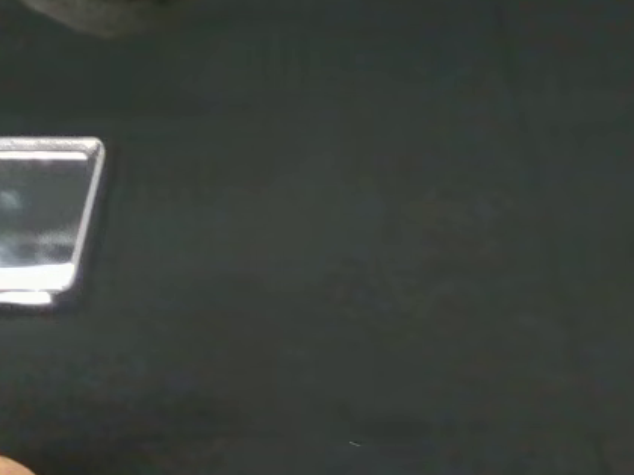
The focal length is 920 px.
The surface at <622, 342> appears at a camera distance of 0.40 m.
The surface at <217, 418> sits 0.39 m from the camera.
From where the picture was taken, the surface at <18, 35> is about 0.56 m away.
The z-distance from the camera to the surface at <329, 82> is 0.52 m.
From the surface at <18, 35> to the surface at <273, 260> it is 0.24 m.
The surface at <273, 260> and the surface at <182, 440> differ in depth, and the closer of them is the surface at <182, 440>.
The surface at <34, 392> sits 0.40 m from the camera.
